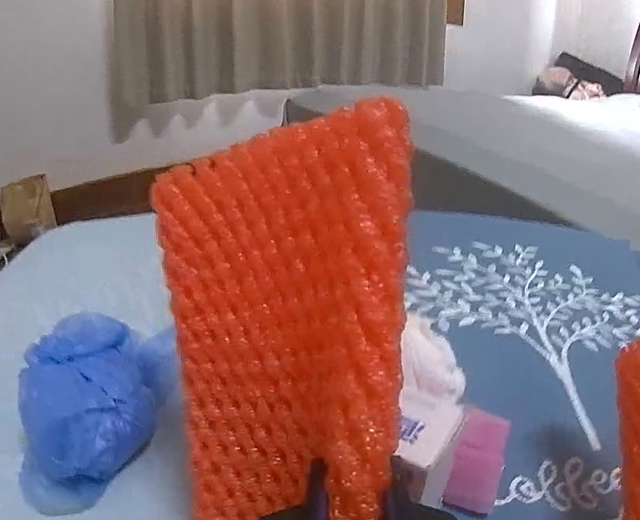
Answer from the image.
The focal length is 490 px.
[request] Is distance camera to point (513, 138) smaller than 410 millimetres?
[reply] no
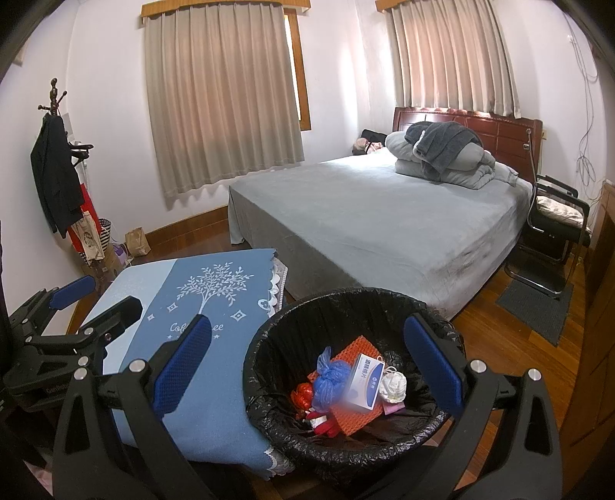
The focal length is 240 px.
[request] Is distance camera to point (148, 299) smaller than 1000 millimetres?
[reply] yes
